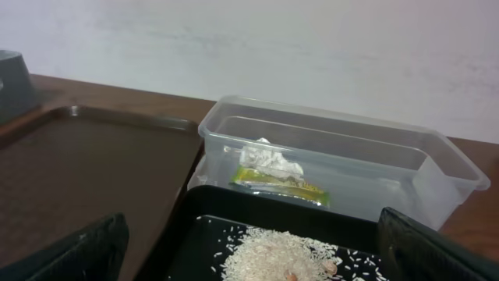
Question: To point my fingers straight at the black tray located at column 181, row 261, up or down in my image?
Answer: Down

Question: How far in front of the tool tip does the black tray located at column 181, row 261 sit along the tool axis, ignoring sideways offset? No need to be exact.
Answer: About 11 centimeters

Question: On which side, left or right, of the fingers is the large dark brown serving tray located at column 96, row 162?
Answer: Left

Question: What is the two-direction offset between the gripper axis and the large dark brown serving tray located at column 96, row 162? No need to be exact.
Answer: 23 centimeters left, 12 centimeters down

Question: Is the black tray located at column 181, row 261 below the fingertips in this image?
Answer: Yes

